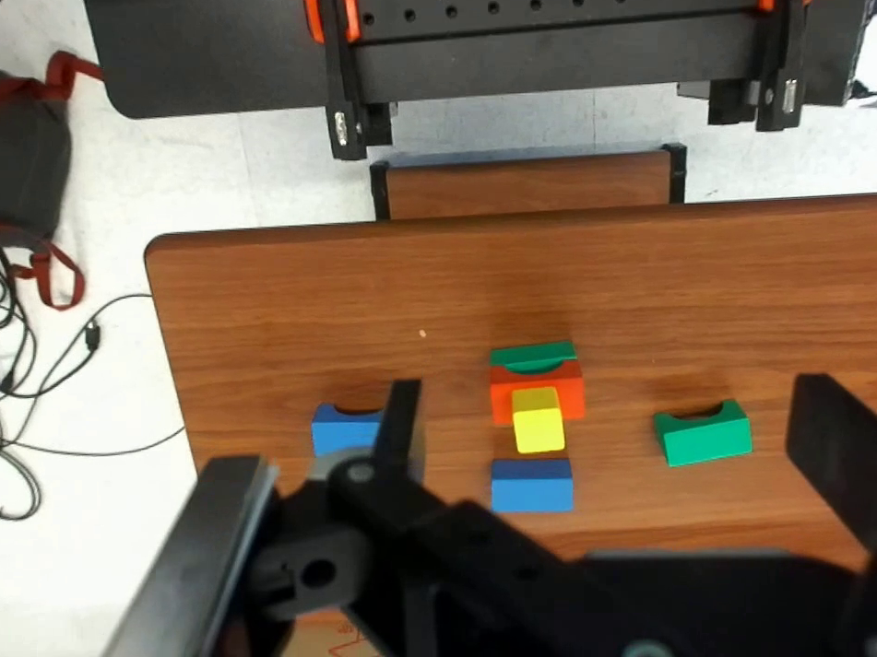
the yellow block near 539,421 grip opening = 3.1cm
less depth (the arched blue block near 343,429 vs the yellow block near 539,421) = The yellow block
